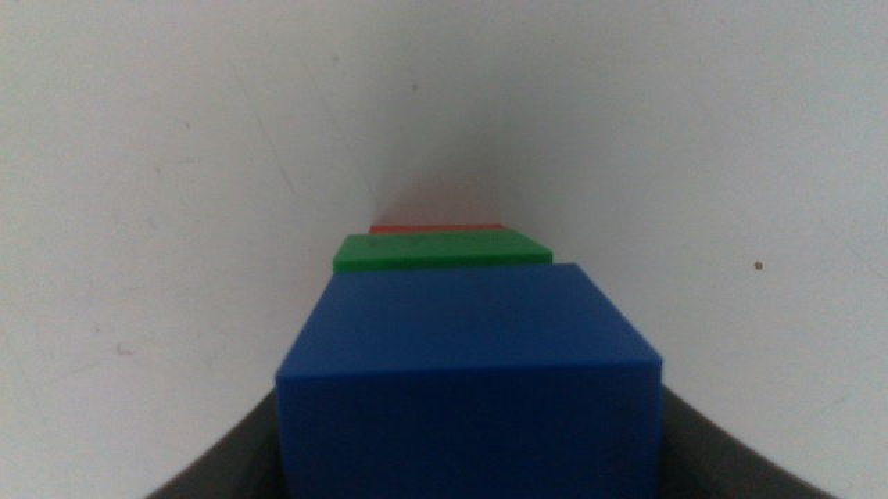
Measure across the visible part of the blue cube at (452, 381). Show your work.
Physical size ~ 5.5 cm
Opposite edges: (276, 381), (659, 381)
Apparent size = 659 - 276 = 383 px
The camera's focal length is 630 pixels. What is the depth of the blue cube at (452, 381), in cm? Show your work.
Depth = focal length * physical size / apparent size = 630 * 5.5 / 383 = 9.0 cm
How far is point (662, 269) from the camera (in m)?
0.245
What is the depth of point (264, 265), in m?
0.233
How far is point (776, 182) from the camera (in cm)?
24.4
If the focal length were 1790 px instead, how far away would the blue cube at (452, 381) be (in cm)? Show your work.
Depth = focal length * physical size / apparent size = 1790 * 5.5 / 383 = 25.7 cm
